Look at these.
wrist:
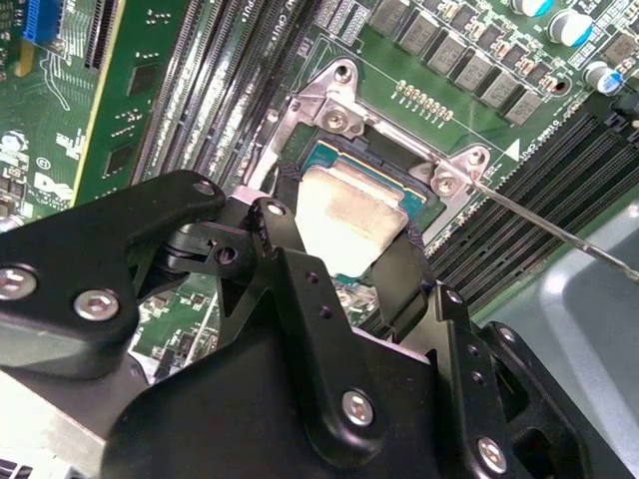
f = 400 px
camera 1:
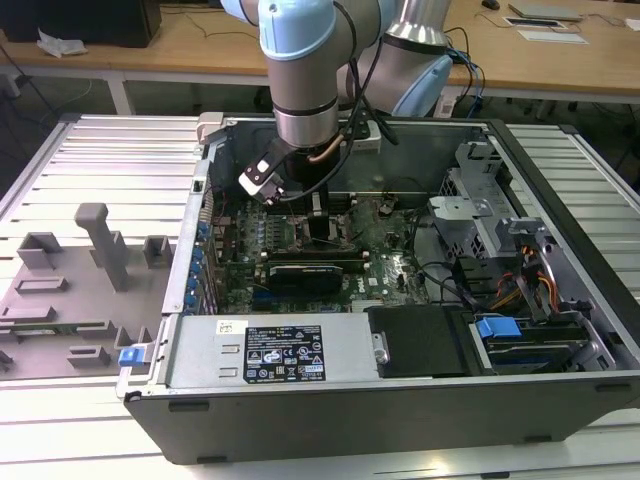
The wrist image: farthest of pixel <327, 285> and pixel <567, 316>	Pixel <567, 316>.
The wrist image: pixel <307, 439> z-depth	6.1 cm.
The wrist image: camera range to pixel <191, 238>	9.5 cm.
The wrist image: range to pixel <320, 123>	13.1 cm.
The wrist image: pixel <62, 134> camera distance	14.4 cm.
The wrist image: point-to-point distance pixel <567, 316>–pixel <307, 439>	14.0 cm.
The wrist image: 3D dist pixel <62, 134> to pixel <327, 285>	12.3 cm.
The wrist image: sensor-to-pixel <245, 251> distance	10.3 cm.
